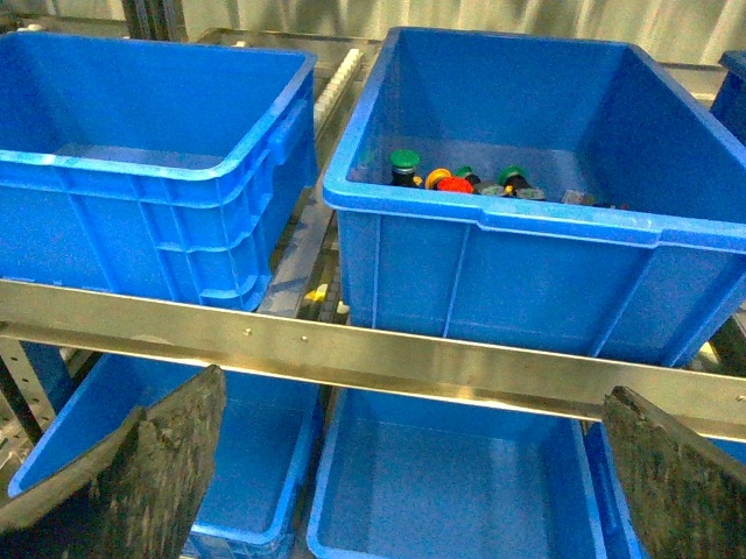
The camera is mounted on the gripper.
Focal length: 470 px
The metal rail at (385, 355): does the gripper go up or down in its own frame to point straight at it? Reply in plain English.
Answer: In the gripper frame, the vertical direction toward the metal rail at (385, 355) is down.
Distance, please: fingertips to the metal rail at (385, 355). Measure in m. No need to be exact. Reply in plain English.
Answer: Measured at the fingertips, my distance to the metal rail at (385, 355) is 0.30 meters.
